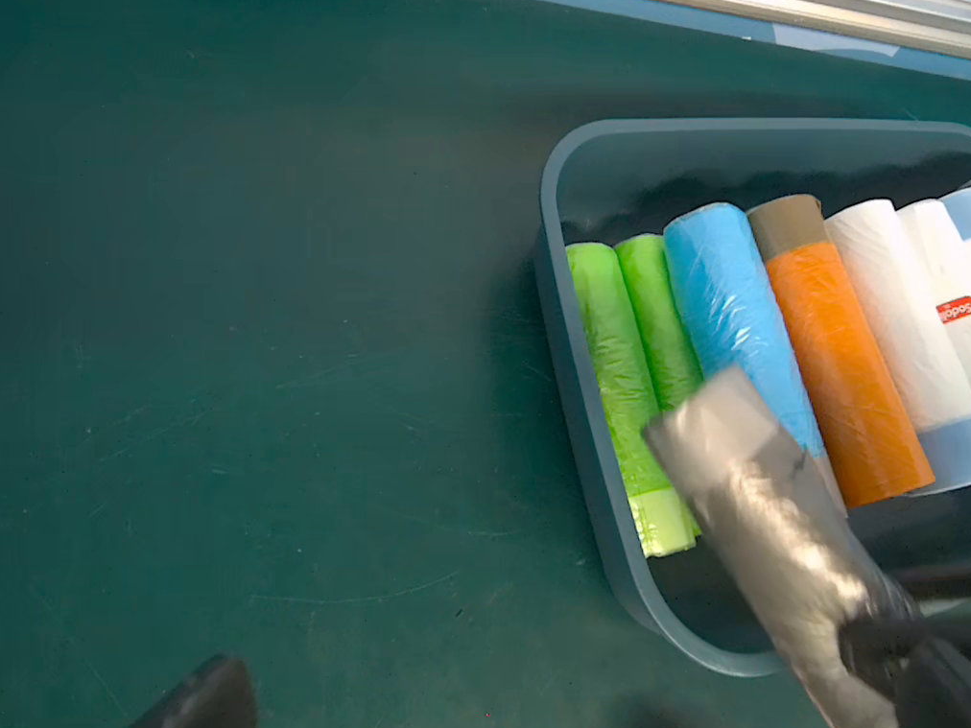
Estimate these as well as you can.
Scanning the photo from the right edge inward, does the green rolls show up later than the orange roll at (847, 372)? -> Yes.
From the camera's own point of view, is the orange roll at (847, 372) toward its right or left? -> Right.
